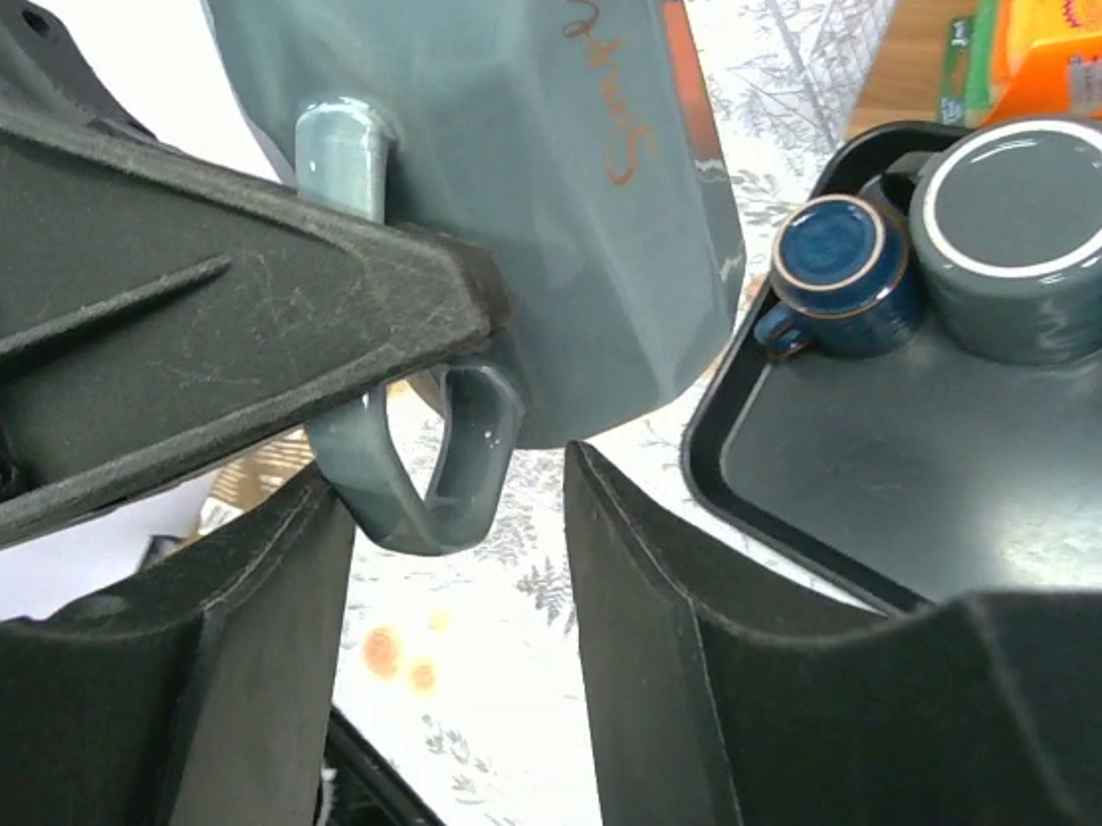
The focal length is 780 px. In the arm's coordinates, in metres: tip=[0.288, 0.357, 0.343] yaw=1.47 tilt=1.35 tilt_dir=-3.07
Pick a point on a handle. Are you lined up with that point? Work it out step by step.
Handle: at (781, 331)
Going straight down, the gripper lands at: (461, 459)
Error right in the picture ≈ -0.007 m (measured parallel to the ground, though from here the point appears right of the landing spot)
Error up in the picture ≈ 0.139 m
Picture right, in the arm's axes = (cos(yaw), sin(yaw)) = (cos(1.47), sin(1.47)) = (0.101, 0.995)
Picture up, in the arm's axes = (-sin(yaw), cos(yaw)) = (-0.995, 0.101)
Move = error right × picture right + error up × picture up = -0.007 × (0.101, 0.995) + 0.139 × (-0.995, 0.101) = (-0.139, 0.007) m
New position = tip + move = (0.288, 0.357) + (-0.139, 0.007) = (0.149, 0.364) m
Distance to move = √((-0.139)² + 0.007²) = 0.139 m
Lined up (within 0.02 m)? 0.139 ≥ 0.02, so no
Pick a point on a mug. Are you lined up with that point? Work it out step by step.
Mug: at (845, 276)
Going straight down, the gripper lands at: (461, 459)
Error right in the picture ≈ 0.036 m
Error up in the picture ≈ 0.139 m
Picture right, in the arm's axes = (cos(yaw), sin(yaw)) = (cos(1.47), sin(1.47)) = (0.101, 0.995)
Picture up, in the arm's axes = (-sin(yaw), cos(yaw)) = (-0.995, 0.101)
Move = error right × picture right + error up × picture up = 0.036 × (0.101, 0.995) + 0.139 × (-0.995, 0.101) = (-0.135, 0.050) m
New position = tip + move = (0.288, 0.357) + (-0.135, 0.050) = (0.153, 0.407) m
Distance to move = √((-0.135)² + 0.050²) = 0.144 m
Lined up (within 0.02 m)? 0.144 ≥ 0.02, so no
